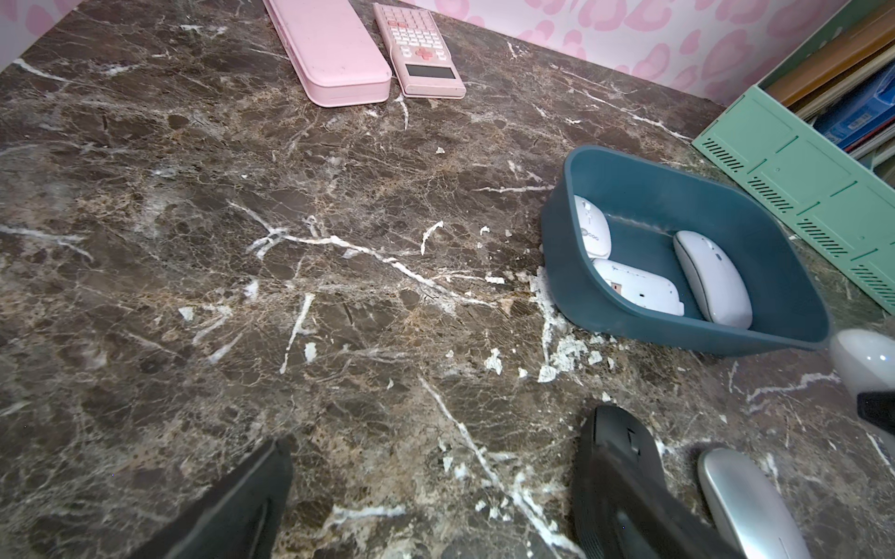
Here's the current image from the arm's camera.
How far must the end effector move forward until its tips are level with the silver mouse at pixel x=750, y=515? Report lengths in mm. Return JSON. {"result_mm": 61}
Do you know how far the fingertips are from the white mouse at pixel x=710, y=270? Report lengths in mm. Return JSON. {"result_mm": 354}
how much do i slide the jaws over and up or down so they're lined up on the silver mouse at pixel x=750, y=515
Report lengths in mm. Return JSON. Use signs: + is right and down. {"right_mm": 218, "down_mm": 147}
